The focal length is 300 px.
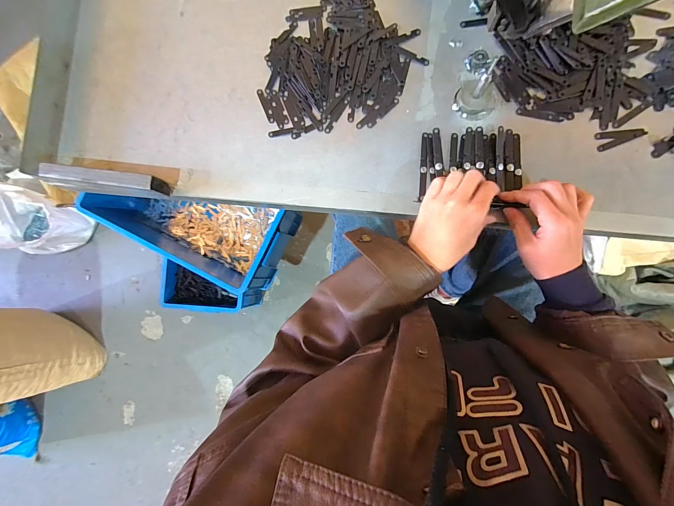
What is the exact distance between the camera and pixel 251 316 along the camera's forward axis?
1.24m

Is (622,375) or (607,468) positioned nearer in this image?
(607,468)

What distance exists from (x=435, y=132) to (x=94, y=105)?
0.50m

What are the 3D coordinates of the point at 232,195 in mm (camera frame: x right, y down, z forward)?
(-141, -78, 407)

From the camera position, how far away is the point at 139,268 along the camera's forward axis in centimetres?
133.0

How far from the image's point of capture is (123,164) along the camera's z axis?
0.43 m

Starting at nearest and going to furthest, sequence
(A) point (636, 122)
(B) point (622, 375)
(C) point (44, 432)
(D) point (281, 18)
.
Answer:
(B) point (622, 375) < (A) point (636, 122) < (D) point (281, 18) < (C) point (44, 432)

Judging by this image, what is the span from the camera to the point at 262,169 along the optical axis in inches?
16.03

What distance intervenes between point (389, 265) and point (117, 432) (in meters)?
1.64

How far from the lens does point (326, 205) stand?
39.4 centimetres

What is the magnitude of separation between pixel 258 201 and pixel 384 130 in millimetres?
190

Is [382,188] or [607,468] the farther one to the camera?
[382,188]

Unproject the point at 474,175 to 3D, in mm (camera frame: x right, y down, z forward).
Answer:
(148, -84, 325)

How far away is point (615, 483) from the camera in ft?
0.58

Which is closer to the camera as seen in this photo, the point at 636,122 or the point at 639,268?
the point at 636,122

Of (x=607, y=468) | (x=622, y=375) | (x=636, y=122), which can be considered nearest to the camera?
(x=607, y=468)

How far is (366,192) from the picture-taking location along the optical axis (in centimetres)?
38.8

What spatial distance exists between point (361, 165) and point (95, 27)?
0.48 meters

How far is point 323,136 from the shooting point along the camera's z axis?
0.40m

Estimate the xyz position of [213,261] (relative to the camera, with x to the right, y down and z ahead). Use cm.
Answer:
(-41.9, 3.0, 102.1)

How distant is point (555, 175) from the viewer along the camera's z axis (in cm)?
36.1

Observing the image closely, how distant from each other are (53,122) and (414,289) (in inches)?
22.63

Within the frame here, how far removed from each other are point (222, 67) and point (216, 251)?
70.6cm
